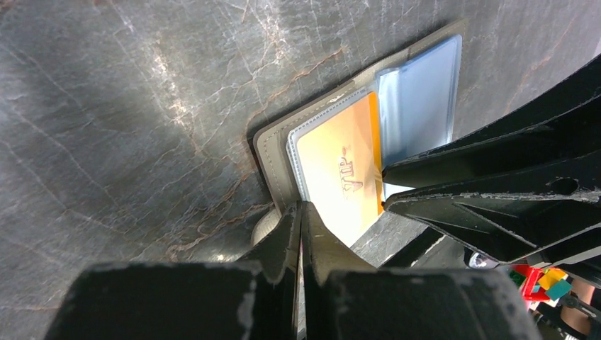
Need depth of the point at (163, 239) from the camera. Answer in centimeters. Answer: 11.7 cm
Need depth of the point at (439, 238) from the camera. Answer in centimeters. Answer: 31.8 cm
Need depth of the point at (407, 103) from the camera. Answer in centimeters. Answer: 17.8 cm
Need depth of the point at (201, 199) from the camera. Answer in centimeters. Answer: 12.2 cm
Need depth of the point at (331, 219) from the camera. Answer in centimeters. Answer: 16.9 cm
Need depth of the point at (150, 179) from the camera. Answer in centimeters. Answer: 10.6 cm
